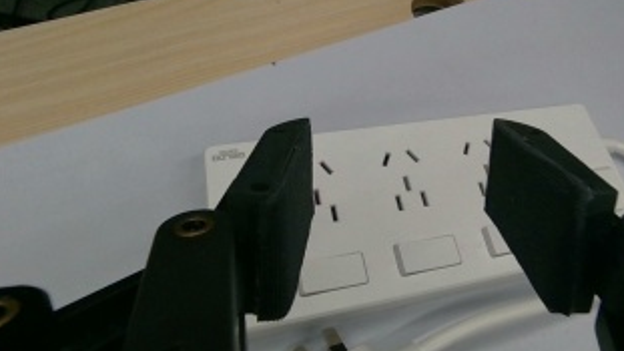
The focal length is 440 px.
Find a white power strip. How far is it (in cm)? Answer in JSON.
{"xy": [404, 245], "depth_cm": 19.4}
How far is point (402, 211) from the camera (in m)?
0.204
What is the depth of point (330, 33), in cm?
31.0
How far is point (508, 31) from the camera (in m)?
0.308
